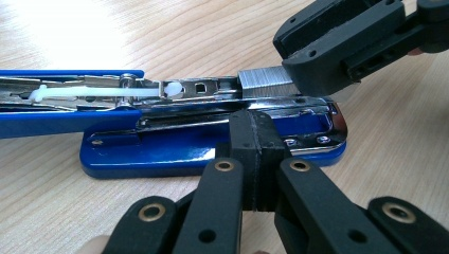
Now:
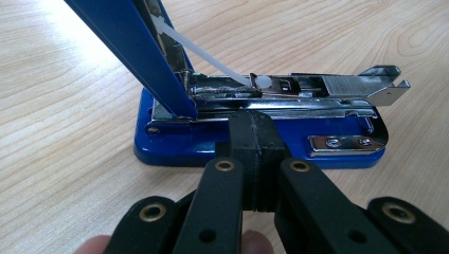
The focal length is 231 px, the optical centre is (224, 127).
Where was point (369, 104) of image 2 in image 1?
[324, 101]
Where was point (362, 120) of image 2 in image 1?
[323, 117]
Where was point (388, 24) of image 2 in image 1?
hidden
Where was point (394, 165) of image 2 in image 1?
[357, 160]
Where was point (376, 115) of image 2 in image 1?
[334, 111]
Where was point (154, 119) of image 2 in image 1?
[96, 131]
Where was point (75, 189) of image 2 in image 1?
[14, 211]
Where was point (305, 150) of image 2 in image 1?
hidden
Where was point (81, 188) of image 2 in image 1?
[21, 210]
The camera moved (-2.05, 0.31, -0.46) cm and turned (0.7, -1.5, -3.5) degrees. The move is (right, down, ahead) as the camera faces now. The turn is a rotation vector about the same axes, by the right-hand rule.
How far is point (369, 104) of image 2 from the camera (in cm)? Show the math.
In image 1: (324, 101)
Lens distortion: small
Without the rotation = (324, 101) rotated by (-0.7, 1.5, 3.5) degrees = (332, 110)
Parallax in x = 332 - 369 = -37 px
Pixels from centre = 332 - 224 = 108 px
Depth = (focal length · move right - pixels from centre · move ahead) / parallax = (231 · (-2.05) - 108 · (-0.46)) / (-37) = (-473.55 - (-49.68)) / (-37) = -423.87 / (-37) = 11.5 cm
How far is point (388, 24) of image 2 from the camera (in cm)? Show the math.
In image 1: hidden, so can't triangulate
Depth ≈ 21.9 cm
